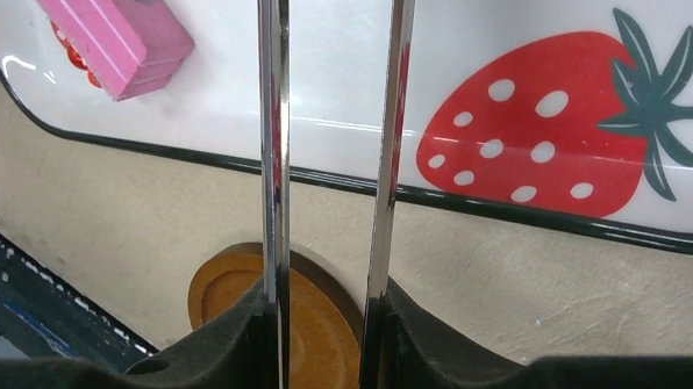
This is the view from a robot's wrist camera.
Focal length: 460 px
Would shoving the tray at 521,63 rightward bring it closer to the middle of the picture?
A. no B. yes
A.

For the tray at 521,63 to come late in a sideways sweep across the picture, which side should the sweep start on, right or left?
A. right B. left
B.

